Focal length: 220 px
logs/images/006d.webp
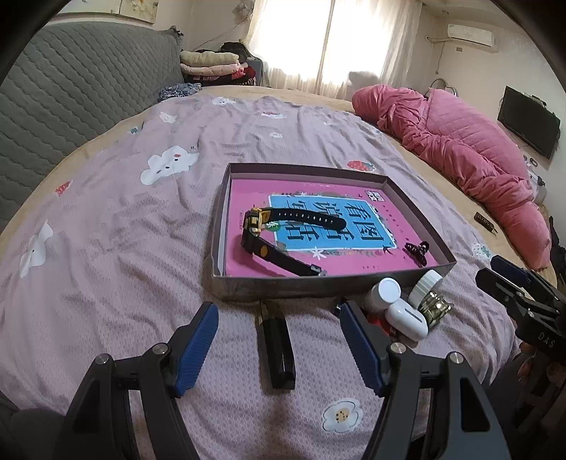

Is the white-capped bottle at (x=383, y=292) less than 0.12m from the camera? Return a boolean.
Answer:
false
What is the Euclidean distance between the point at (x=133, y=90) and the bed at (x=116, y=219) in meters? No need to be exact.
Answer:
approximately 0.96m
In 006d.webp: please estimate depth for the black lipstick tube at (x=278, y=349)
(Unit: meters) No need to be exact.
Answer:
approximately 0.16m
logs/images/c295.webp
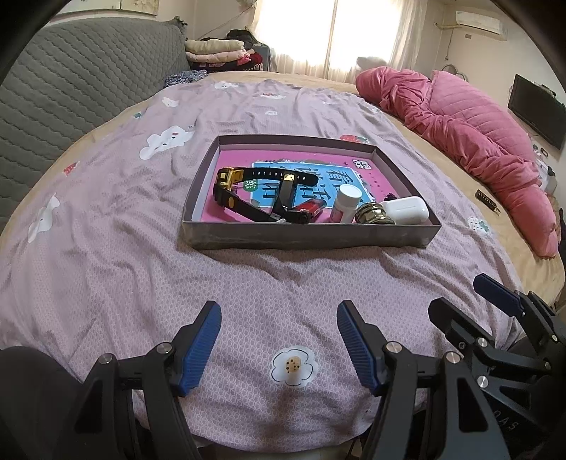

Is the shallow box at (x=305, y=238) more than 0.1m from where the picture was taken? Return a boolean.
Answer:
true
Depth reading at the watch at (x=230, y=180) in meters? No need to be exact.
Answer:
approximately 0.23m
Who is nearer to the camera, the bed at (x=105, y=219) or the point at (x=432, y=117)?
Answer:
the bed at (x=105, y=219)
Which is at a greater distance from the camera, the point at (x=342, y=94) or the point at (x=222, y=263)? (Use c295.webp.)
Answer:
the point at (x=342, y=94)
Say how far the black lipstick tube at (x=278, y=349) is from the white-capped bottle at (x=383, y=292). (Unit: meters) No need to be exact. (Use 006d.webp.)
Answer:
approximately 0.11m
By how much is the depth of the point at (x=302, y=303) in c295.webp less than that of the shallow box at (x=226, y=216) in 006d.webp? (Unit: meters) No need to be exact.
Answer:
0.08m
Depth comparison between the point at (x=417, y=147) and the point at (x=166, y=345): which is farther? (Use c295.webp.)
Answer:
the point at (x=417, y=147)
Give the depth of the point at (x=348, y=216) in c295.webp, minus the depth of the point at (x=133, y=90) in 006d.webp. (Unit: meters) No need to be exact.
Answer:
-0.43m
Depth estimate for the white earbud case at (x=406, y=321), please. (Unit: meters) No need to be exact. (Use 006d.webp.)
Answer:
approximately 0.18m
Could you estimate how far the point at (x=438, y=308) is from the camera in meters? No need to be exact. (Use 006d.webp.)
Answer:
approximately 0.19m
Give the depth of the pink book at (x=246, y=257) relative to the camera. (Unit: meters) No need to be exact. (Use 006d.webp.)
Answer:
approximately 0.23m
